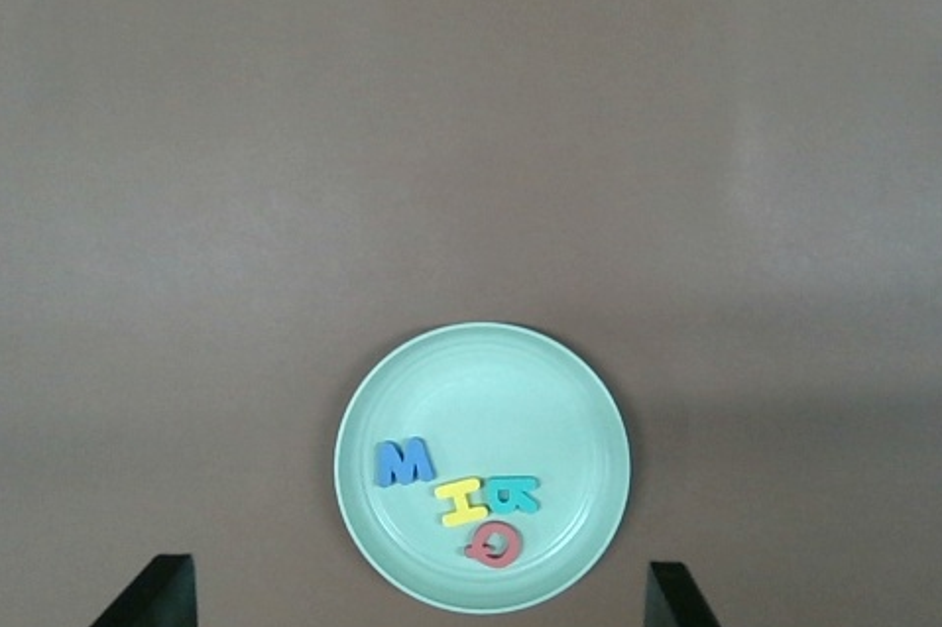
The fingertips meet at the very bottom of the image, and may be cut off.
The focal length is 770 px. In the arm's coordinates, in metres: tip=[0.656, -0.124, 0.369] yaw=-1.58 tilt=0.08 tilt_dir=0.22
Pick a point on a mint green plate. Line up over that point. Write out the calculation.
Mint green plate: at (500, 401)
Where the gripper would land: (466, 395)
Offset right in the image ≈ 0.023 m
Offset up in the image ≈ -0.006 m
Image right, in the arm's axes = (cos(yaw), sin(yaw)) = (cos(-1.58), sin(-1.58)) = (-0.009, -1.000)
Image up, in the arm's axes = (-sin(yaw), cos(yaw)) = (1.000, -0.009)
Move = offset right × image right + offset up × image up = 0.023 × (-0.009, -1.000) + (-0.006) × (1.000, -0.009) = (-0.006, -0.023) m
New position = tip + move = (0.656, -0.124) + (-0.006, -0.023) = (0.650, -0.147) m
Length of the move = √((-0.006)² + (-0.023)²) = 0.024 m
Already lined up (within 0.02 m)? 0.024 ≥ 0.02, so no
